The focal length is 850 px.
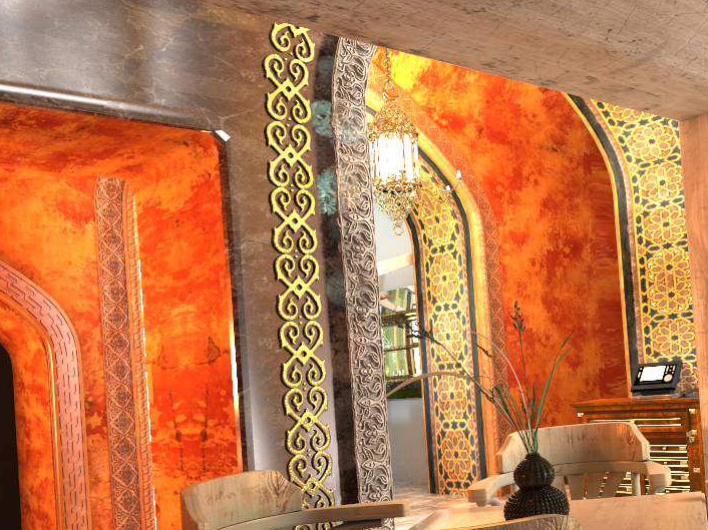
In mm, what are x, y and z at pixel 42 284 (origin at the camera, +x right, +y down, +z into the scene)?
(-2237, 170, 7234)

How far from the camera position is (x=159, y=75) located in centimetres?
445

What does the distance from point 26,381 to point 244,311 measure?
3.66 meters

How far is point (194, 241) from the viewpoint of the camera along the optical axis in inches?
190

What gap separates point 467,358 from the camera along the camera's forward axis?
9.66 meters

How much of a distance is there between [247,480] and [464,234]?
6942mm

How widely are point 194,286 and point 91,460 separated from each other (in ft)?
9.78

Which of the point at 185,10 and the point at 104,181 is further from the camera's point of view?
the point at 104,181

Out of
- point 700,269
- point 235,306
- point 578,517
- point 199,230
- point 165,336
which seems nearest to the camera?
point 578,517

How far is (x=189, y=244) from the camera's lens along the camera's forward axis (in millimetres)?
4878

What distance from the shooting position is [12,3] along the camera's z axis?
416 centimetres

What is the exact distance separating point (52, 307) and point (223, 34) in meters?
3.32

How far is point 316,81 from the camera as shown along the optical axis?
16.1ft

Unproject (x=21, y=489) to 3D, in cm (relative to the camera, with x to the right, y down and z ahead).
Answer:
(-255, 182, 765)

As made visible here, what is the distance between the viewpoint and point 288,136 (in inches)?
188

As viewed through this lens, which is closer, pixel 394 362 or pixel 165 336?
pixel 165 336

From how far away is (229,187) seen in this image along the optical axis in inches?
179

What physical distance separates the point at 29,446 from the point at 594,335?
6231 millimetres

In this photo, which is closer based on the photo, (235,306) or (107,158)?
(235,306)

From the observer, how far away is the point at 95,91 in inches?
168

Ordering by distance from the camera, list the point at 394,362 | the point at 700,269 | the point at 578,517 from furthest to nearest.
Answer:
the point at 394,362, the point at 700,269, the point at 578,517

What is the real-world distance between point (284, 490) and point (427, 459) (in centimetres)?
733

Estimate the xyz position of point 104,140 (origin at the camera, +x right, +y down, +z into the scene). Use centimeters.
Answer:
(-116, -58, 467)
